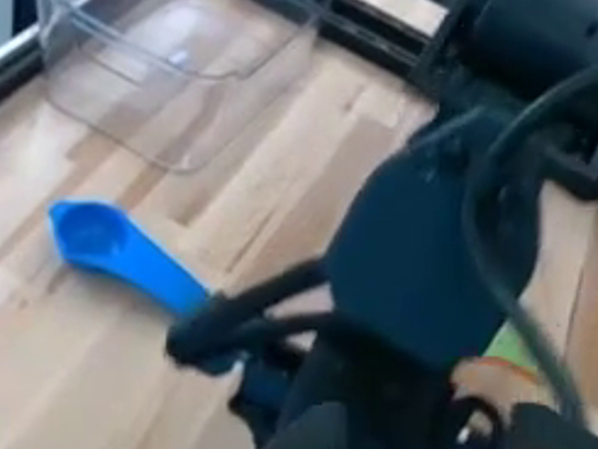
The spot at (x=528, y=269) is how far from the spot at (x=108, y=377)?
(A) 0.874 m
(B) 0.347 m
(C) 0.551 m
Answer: B
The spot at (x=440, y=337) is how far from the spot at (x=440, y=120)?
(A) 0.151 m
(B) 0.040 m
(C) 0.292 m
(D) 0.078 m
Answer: D
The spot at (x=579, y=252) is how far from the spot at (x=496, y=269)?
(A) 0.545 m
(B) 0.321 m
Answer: A
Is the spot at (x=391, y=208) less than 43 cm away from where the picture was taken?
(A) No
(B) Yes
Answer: B
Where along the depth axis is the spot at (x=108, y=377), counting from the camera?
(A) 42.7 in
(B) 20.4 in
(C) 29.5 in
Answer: B
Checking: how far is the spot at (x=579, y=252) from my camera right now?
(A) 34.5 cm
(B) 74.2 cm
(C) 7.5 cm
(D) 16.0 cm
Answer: B
